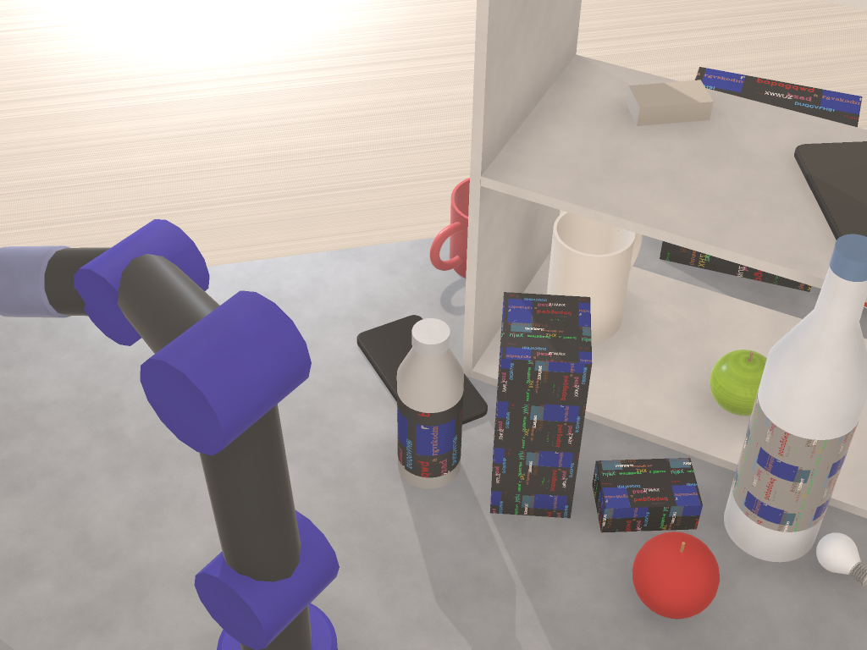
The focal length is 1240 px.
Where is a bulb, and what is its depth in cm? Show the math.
Position in the image: (841, 556)
Endpoints: (838, 572), (852, 541)
Size in pixels = √((852 − 838)² + (572 − 541)²) = 34 px
True size ≈ 2.7 cm
Depth = focal length × true size ÷ size in pixels = 1240 × 2.7 ÷ 34 = 98.5 cm
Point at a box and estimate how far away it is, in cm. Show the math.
Position in the image: (540, 403)
Endpoints: (496, 402), (585, 408)
Size in pixels = √((585 − 496)² + (408 − 402)²) = 89 px
True size ≈ 6.8 cm
Depth = focal length × true size ÷ size in pixels = 1240 × 6.8 ÷ 89 = 94.7 cm
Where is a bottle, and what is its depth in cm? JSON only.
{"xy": [803, 418], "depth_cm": 89.8}
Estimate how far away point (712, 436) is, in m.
1.098
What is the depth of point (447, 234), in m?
1.212
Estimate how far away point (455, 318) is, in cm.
121.9
